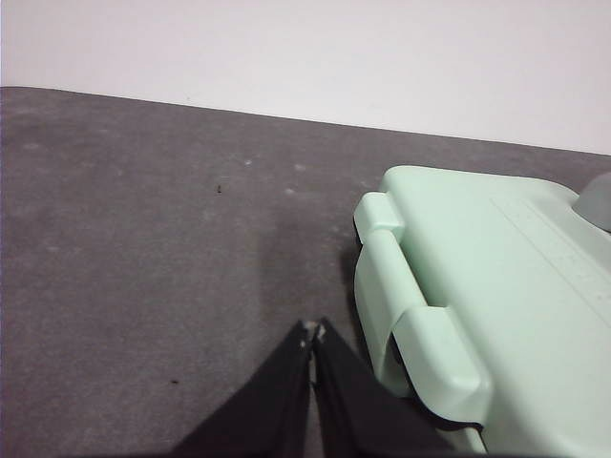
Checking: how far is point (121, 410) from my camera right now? 9.1in.
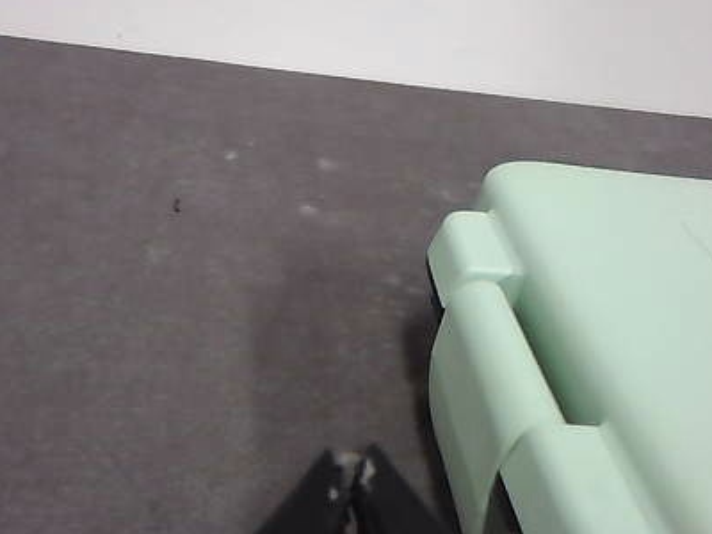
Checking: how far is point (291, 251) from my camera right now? 17.1in.
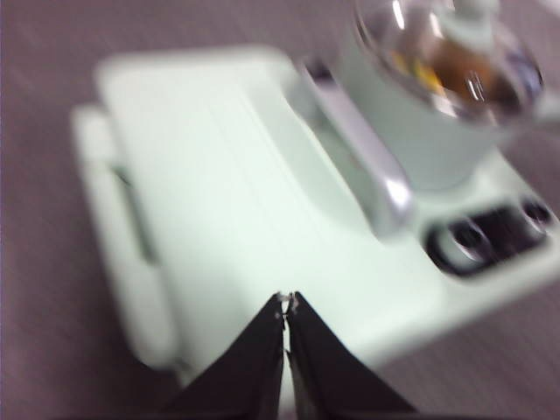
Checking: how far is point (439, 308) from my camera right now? 9.7in.
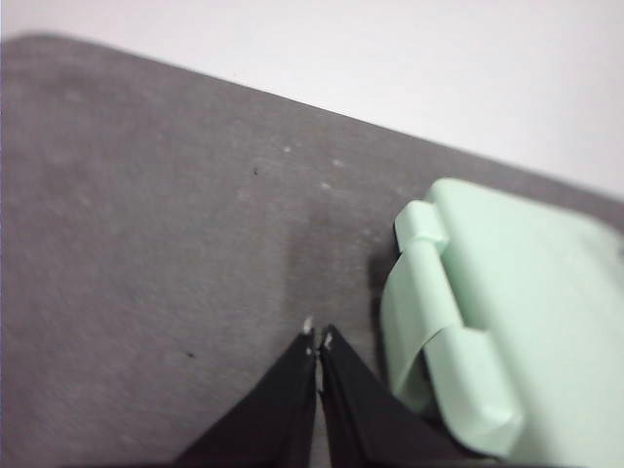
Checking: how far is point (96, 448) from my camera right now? 7.8in.
